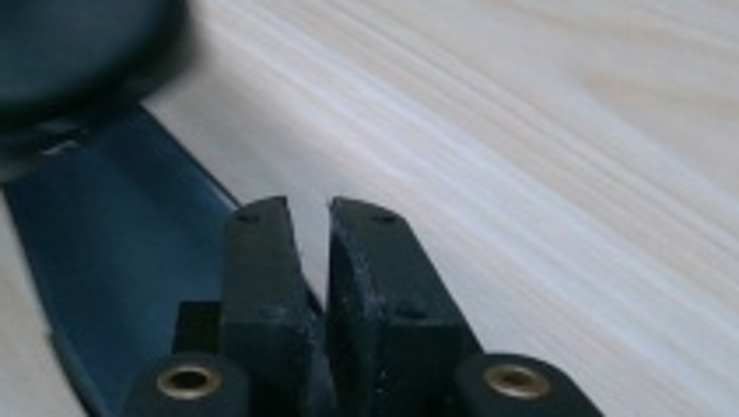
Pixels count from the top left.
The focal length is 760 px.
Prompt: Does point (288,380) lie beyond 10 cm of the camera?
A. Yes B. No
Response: B.

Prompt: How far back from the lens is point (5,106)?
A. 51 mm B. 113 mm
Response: B.

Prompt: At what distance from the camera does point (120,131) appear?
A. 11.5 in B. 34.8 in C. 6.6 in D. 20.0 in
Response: C.

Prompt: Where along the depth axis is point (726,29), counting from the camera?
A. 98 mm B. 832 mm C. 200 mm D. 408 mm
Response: C.

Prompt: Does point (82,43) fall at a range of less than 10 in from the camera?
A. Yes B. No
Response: A.

